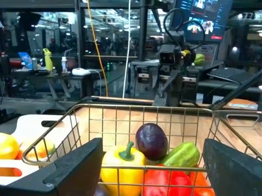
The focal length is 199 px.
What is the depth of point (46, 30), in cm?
343.7
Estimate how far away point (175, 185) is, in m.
0.24
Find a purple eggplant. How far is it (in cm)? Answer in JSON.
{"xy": [152, 141], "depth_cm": 33.9}
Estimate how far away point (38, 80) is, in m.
2.33
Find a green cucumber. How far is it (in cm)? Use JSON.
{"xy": [184, 155], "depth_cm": 36.0}
